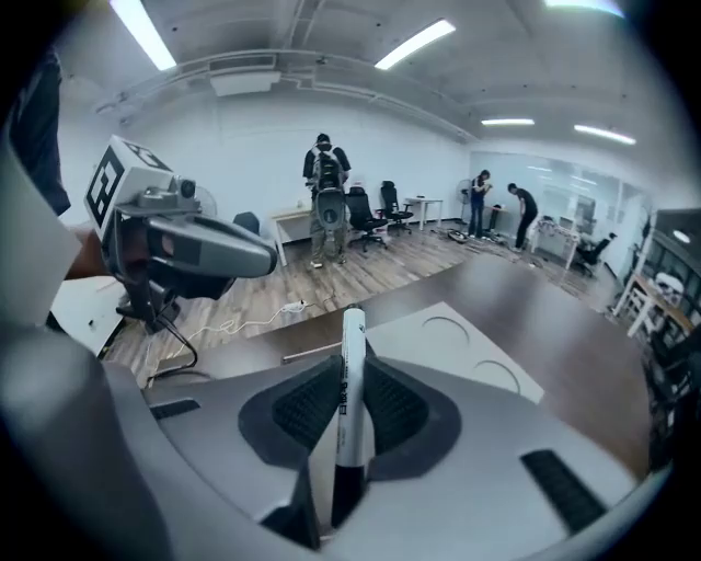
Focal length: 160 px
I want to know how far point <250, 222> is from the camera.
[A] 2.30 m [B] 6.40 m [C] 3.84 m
[A]
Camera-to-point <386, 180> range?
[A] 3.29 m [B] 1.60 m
[A]
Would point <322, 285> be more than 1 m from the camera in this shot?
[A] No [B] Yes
[B]
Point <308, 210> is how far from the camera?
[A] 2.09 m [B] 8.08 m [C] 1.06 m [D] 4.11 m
[A]
